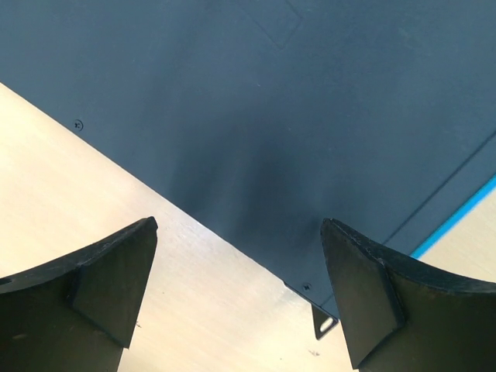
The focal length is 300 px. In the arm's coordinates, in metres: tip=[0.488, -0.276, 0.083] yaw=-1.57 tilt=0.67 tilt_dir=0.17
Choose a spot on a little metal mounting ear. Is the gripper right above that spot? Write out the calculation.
Little metal mounting ear: pixel (325, 321)
Spot straight below the gripper: (244, 212)
Offset right in the picture ~ 0.049 m
Offset up in the picture ~ -0.075 m
Picture right, in the arm's axes = (cos(yaw), sin(yaw)) = (cos(-1.57), sin(-1.57)) = (0.001, -1.000)
Picture up, in the arm's axes = (-sin(yaw), cos(yaw)) = (1.000, 0.001)
Move = offset right * picture right + offset up * picture up = 0.049 * (0.001, -1.000) + (-0.075) * (1.000, 0.001) = (-0.075, -0.049) m
New position = tip + move = (0.488, -0.276) + (-0.075, -0.049) = (0.413, -0.325) m
Length of the move = sqrt((-0.075)**2 + (-0.049)**2) = 0.090 m
Lined up (within 0.02 m)? 0.090 >= 0.02, so no
